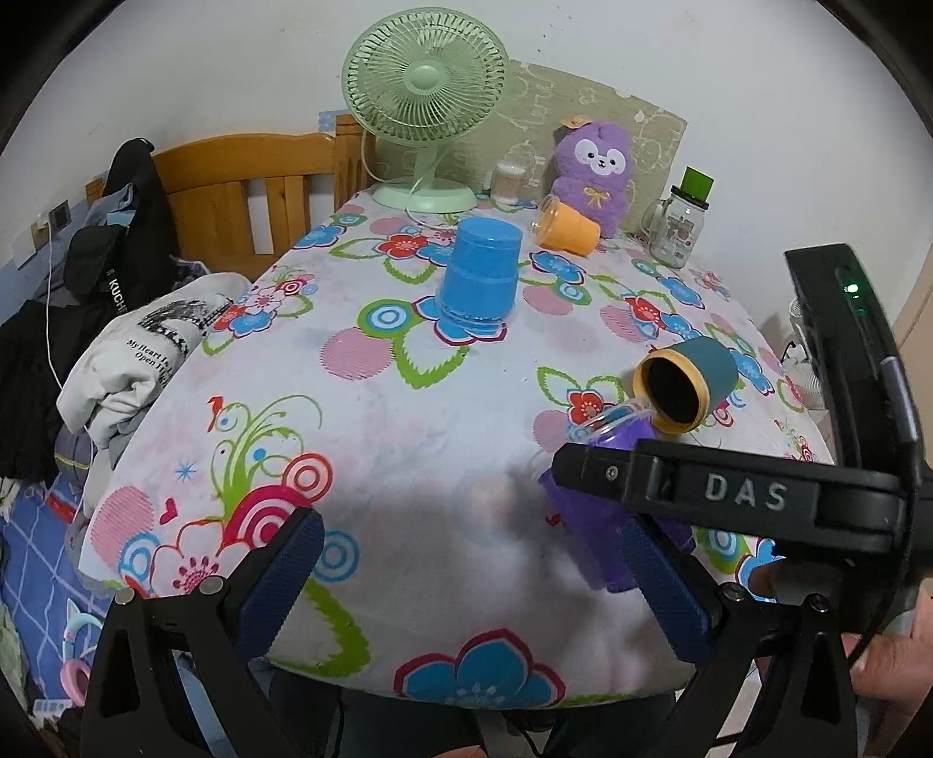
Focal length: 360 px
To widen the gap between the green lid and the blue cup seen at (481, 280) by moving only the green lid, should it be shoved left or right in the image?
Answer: right
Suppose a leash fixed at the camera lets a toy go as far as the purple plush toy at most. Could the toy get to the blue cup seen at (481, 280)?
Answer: yes
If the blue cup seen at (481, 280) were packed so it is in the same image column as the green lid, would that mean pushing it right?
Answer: yes
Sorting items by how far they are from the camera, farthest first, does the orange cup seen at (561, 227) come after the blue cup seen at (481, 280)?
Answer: no
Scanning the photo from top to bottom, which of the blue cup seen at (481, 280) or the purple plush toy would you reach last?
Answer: the blue cup
